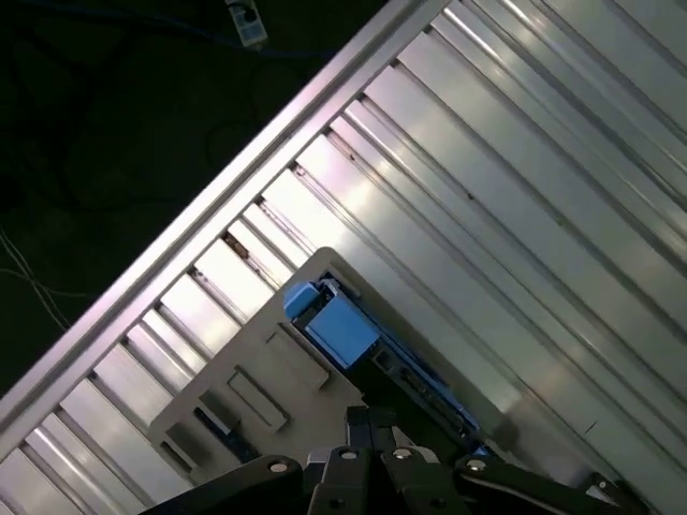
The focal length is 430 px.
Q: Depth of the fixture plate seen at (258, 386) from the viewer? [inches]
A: 13.2
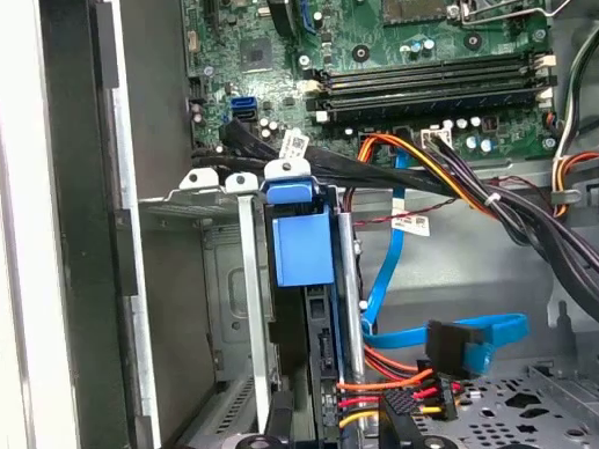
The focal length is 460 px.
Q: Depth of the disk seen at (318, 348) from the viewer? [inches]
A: 7.0
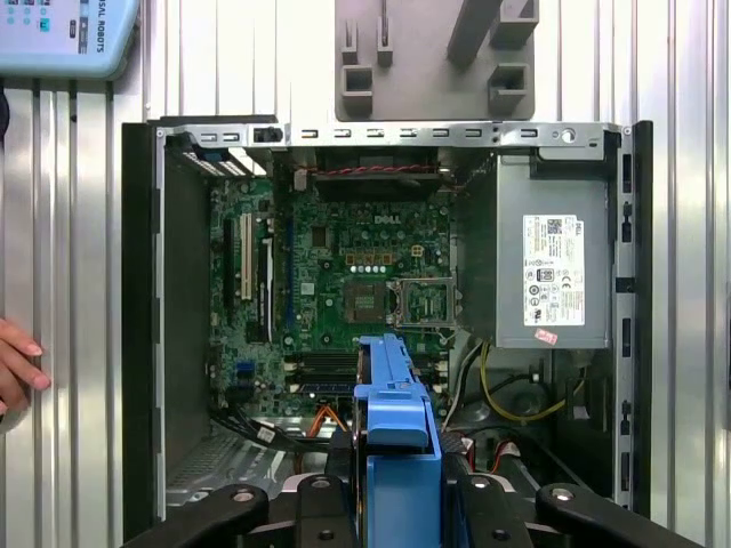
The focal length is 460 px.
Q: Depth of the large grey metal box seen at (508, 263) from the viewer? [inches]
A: 12.5
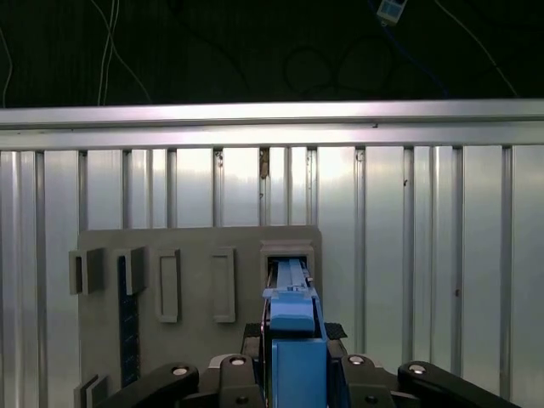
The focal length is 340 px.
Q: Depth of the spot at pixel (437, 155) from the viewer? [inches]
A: 11.0
